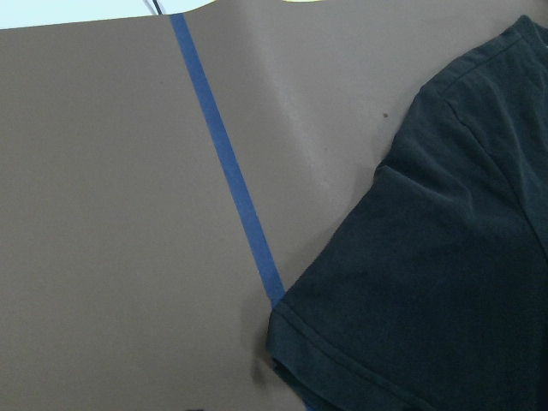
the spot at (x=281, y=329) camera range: 7.9in
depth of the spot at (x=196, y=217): 8.8in
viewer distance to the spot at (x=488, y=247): 9.8in
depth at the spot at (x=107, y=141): 9.2in
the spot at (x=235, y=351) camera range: 7.8in
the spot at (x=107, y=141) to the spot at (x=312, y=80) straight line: 5.7in
